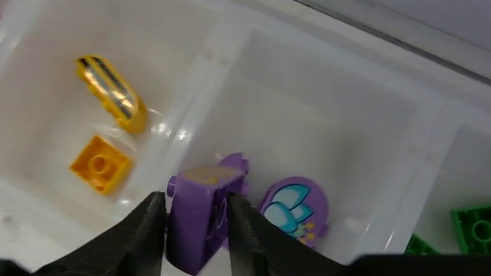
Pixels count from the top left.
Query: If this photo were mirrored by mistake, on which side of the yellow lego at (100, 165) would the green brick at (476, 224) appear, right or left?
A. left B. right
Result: A.
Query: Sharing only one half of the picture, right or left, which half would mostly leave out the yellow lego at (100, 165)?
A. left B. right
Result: B.
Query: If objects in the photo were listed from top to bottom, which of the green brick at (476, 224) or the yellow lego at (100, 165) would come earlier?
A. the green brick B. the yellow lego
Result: B.
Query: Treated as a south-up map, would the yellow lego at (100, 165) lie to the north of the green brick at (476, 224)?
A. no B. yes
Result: A.
